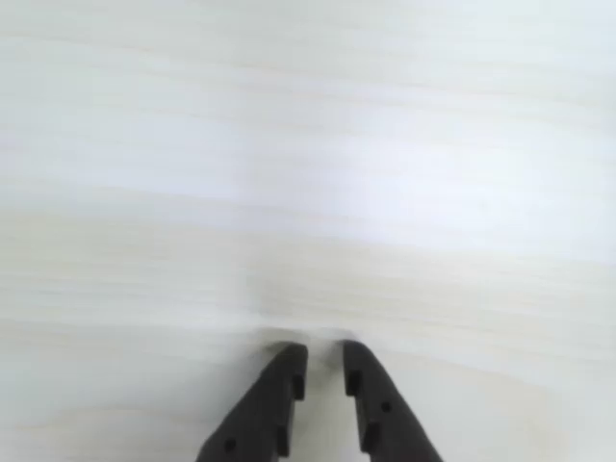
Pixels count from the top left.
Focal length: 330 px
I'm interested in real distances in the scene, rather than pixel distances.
Operator: Next, the distance between pixel <275, 142> and pixel <577, 286>. Use a full sentence.
Robot: The actual distance between pixel <275, 142> and pixel <577, 286> is close to 131mm.
Operator: Give the depth of pixel <54, 404> relative to the camera. Use a full sentence.
Robot: The z-distance from the camera to pixel <54, 404> is 132mm.
Operator: Where along the depth axis is pixel <577, 286>, counting from the camera? Use a full sentence.
Robot: The distance between the lens and pixel <577, 286> is 130mm.
Operator: From where this photo was taken, how far away is pixel <556, 163>? Use a full sentence.
Robot: Pixel <556, 163> is at a depth of 128mm.
Operator: Along the viewing direction, how far away is pixel <69, 437>? Use a full sentence.
Robot: As far as I can tell, pixel <69, 437> is 132mm from the camera.
Operator: Looking at this photo, what's the depth of pixel <178, 166>? Use a full sentence.
Robot: The range from the camera to pixel <178, 166> is 127mm.
